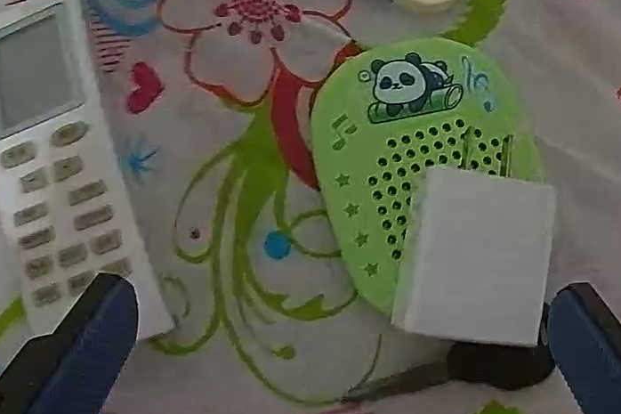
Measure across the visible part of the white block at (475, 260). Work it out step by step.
Physical size ≈ 4.6 cm
Edges: (462, 341), (491, 175)
Apparent size = sqrt((491 - 462)^2 + (341 - 175)^2) = 169 px
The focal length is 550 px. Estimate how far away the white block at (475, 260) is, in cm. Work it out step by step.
Depth = focal length * physical size / apparent size = 550 * 4.6 / 169 = 15.0 cm
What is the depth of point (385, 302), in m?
0.161
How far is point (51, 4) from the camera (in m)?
0.166
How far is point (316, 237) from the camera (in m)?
0.171
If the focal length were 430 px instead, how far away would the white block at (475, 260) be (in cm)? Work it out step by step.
Depth = focal length * physical size / apparent size = 430 * 4.6 / 169 = 11.7 cm
